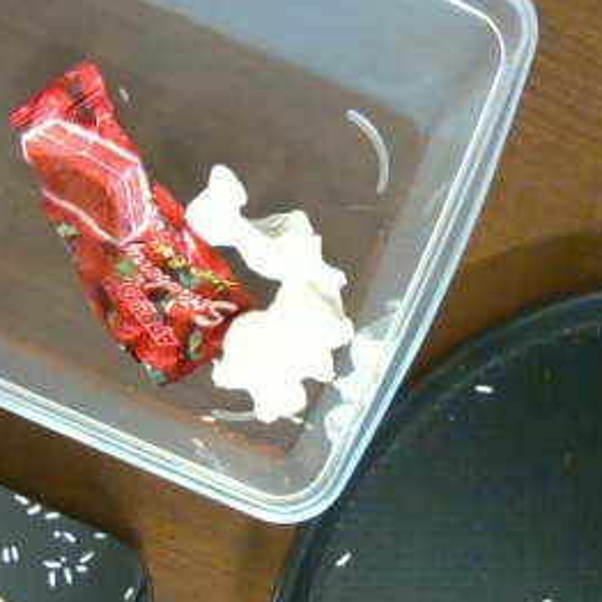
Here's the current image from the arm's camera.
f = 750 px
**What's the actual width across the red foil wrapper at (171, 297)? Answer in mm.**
That'd be about 47 millimeters.

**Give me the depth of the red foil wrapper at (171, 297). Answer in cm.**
It's about 31 centimeters away.

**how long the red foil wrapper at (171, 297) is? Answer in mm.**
128 millimeters, roughly.

